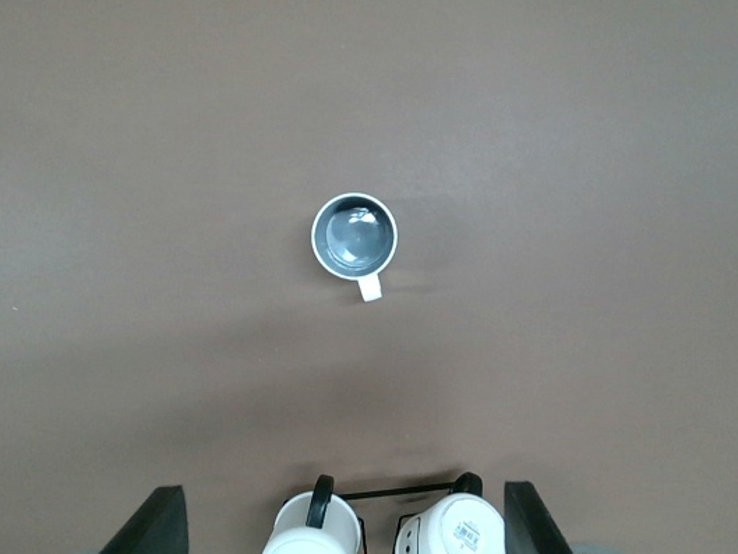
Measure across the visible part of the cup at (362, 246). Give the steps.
Physical size ≈ 8.6 cm
Edges: (311, 231), (392, 256)
Size in the image = sqrt((392 - 311)^2 + (256 - 231)^2) = 85 px
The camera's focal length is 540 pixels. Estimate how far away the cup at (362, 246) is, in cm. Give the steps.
Distance from the camera = focal length * physical size / size in the image = 540 * 8.6 / 85 = 54.6 cm
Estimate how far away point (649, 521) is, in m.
0.646
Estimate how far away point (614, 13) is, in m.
0.578
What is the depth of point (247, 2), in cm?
58.2
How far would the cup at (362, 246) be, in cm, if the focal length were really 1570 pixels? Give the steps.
Distance from the camera = focal length * physical size / size in the image = 1570 * 8.6 / 85 = 158.8 cm
